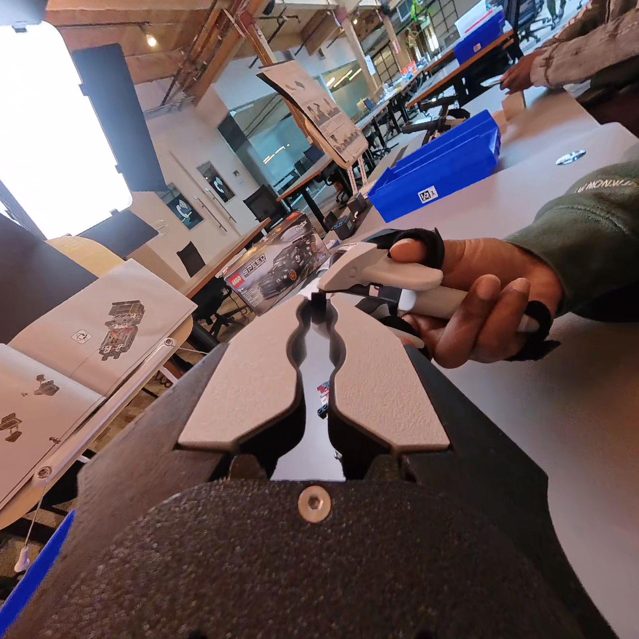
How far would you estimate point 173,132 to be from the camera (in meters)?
4.934

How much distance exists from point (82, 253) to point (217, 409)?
49.1cm

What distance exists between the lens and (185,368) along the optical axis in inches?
76.16

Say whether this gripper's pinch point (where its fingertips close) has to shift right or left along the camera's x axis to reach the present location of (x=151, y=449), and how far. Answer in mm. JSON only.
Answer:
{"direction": "left", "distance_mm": 37}

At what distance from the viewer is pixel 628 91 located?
0.586 m

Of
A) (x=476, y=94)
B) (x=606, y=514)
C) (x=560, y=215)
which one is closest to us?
(x=606, y=514)

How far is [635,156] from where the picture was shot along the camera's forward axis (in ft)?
0.918

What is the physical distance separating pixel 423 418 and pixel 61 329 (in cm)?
45.5

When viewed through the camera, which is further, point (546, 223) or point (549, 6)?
point (549, 6)

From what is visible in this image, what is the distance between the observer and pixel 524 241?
0.652 feet

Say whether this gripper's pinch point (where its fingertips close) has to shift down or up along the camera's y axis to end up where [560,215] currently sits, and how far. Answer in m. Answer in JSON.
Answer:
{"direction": "up", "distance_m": 0.068}

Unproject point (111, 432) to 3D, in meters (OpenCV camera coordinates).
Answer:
(-2.301, 1.249, 2.963)

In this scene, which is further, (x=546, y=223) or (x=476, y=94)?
(x=476, y=94)

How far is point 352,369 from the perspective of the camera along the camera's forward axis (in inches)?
3.31

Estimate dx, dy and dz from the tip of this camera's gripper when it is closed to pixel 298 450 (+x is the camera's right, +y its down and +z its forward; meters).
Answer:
(-0.025, 0.166, 0.177)

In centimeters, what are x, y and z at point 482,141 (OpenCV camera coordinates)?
(33.2, -36.3, 54.7)

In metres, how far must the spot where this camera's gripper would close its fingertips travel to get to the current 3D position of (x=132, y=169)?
0.623

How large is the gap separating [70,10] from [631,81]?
4323 millimetres

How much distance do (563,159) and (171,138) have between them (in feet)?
20.411

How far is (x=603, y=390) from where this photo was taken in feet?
0.636

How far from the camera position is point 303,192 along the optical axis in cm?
333.1

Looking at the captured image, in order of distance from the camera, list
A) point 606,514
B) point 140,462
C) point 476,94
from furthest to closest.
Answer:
1. point 476,94
2. point 606,514
3. point 140,462

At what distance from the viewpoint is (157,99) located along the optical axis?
15.071 ft

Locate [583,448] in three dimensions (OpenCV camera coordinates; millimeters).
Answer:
(176, 86, 178)

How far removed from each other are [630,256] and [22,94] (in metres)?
0.689

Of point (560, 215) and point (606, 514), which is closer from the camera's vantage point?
point (606, 514)

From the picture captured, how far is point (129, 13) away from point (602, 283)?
5.476 metres
